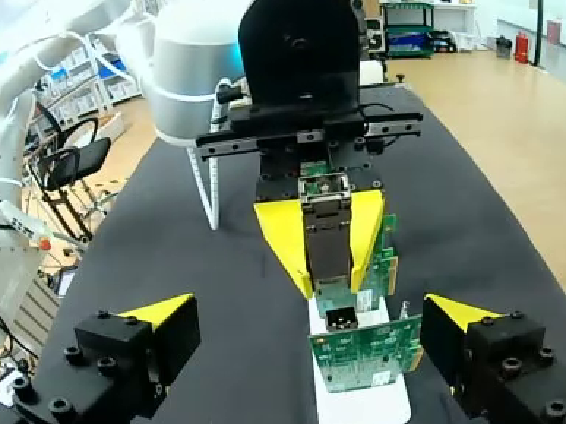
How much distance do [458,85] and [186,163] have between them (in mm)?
2863

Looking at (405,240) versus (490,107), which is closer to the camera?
(405,240)

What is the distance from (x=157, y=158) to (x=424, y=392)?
68.2cm

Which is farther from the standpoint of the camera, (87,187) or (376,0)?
(376,0)

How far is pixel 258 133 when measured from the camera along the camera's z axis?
7.43 inches

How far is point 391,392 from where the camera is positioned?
0.224 m

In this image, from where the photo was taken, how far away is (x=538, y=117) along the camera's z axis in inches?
71.19

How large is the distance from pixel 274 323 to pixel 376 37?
11.729 feet

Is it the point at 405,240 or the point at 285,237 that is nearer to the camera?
the point at 285,237

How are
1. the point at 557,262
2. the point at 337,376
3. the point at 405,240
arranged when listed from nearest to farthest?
the point at 337,376 → the point at 405,240 → the point at 557,262

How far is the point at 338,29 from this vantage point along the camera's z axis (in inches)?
5.85

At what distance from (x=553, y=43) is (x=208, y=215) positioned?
4.597m

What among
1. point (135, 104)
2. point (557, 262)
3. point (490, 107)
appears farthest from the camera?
point (135, 104)

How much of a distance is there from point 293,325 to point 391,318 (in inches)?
3.99

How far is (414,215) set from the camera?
38.8cm

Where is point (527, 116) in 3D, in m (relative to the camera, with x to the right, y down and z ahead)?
(1.973, -0.770, 1.857)

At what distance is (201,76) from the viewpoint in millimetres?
287

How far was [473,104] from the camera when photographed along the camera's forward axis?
2.129 meters

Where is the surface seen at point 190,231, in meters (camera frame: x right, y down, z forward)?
(-0.141, 0.031, 0.460)

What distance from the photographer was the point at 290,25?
14.7 centimetres

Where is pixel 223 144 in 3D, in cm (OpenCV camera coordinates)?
(-3.8, -4.2, 18.8)

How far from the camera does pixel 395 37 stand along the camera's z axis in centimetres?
319.8

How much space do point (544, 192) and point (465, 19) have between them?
347.7cm
